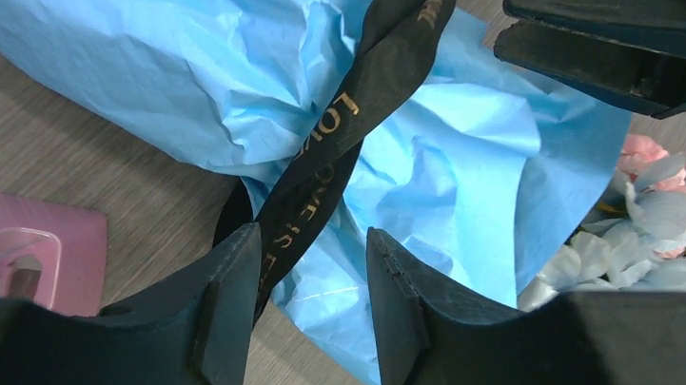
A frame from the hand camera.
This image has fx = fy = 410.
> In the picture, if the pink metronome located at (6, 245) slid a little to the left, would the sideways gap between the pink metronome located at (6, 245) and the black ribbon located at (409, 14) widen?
yes
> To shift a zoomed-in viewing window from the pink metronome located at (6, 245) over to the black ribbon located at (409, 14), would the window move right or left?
right
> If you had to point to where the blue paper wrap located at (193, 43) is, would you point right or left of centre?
left
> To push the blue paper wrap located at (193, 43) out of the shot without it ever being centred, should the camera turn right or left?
right
